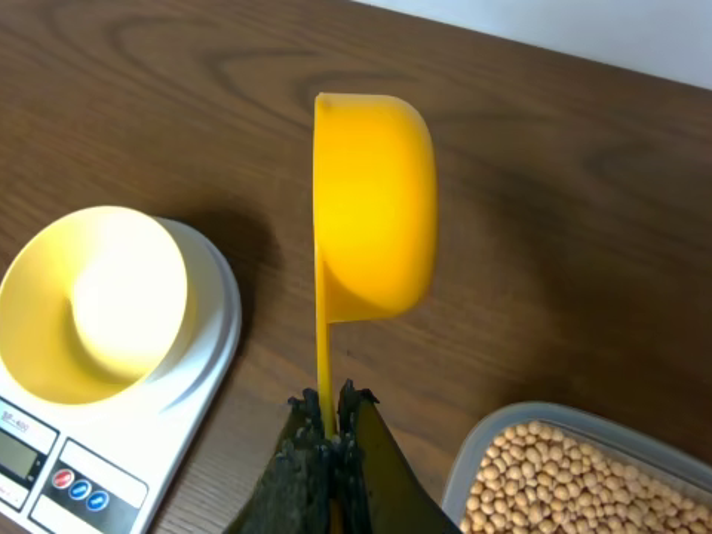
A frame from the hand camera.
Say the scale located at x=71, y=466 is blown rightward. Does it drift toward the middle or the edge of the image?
The middle.
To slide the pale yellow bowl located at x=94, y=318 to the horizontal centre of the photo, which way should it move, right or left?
Right.
